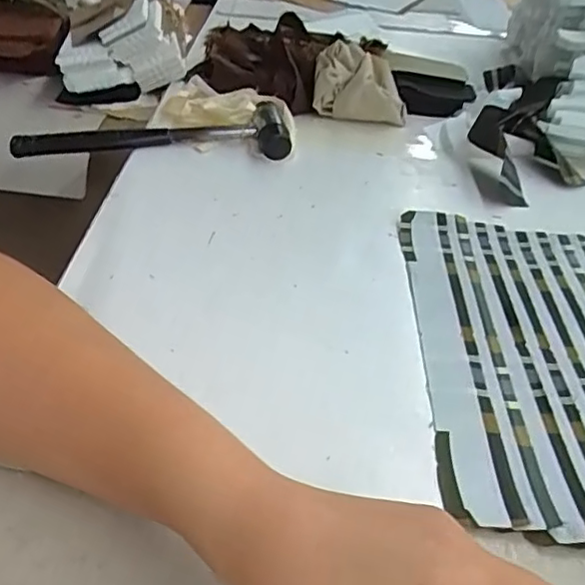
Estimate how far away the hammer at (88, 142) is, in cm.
55.1
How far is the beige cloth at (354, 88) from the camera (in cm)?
60.3
